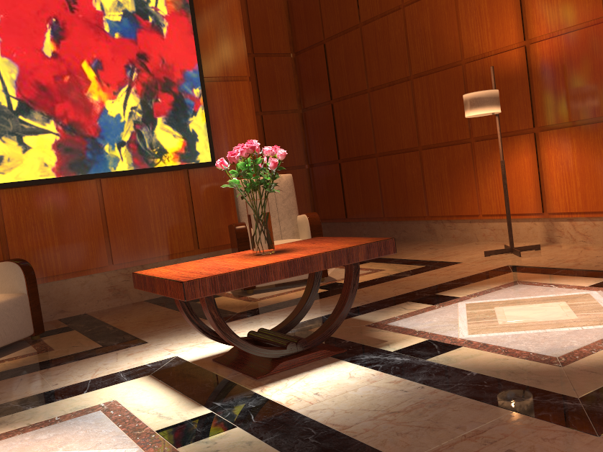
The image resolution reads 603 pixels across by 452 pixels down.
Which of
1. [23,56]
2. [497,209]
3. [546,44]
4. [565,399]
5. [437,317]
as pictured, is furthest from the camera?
[497,209]

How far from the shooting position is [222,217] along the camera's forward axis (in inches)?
242

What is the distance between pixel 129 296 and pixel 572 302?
3.73m

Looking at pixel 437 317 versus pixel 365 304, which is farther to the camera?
pixel 365 304

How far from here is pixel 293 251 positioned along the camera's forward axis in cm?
328

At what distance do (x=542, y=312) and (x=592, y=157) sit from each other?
2471mm

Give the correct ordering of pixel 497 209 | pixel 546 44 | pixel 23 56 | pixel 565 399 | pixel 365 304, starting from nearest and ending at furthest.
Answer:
pixel 565 399, pixel 365 304, pixel 23 56, pixel 546 44, pixel 497 209

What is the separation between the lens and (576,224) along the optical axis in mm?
5667

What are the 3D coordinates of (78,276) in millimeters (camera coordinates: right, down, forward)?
(-1885, 423, 5478)

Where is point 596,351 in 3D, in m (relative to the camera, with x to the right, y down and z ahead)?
(1.27, 0.54, 2.71)

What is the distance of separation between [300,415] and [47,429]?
1.10 metres

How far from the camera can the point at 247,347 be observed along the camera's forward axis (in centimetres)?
301

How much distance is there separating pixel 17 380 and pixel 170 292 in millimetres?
1348

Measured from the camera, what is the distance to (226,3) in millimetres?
6171

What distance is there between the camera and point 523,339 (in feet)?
9.94

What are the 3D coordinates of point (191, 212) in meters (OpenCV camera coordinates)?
(-1.03, -0.12, 6.00)

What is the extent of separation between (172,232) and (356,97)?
331 centimetres

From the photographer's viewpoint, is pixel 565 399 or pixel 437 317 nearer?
pixel 565 399

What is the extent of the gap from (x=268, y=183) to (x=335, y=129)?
17.8ft

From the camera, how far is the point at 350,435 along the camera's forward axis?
2211 mm

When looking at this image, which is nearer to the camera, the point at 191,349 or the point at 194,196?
the point at 191,349

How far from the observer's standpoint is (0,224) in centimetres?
517

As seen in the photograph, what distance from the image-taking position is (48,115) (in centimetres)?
528
